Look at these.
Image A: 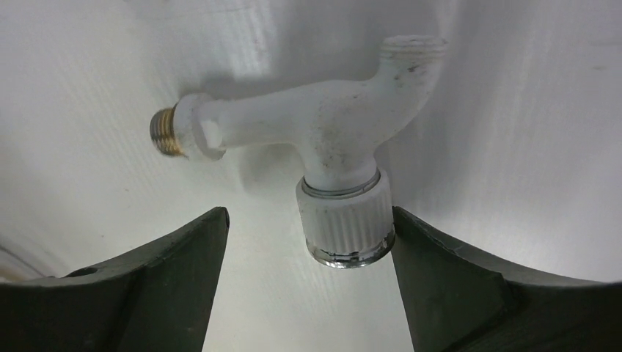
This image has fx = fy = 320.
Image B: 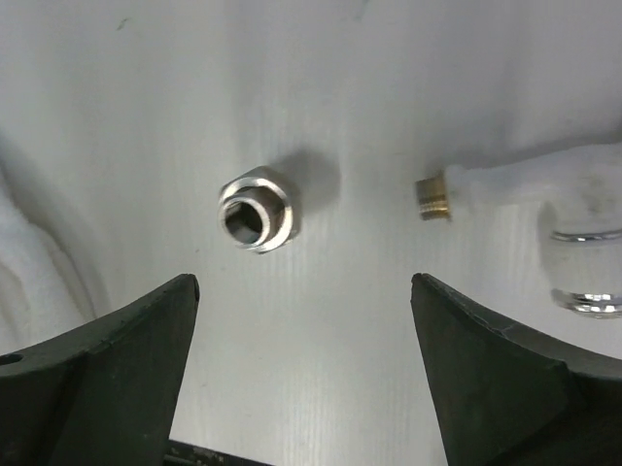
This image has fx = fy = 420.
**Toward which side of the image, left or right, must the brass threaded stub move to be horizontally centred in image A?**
Right.

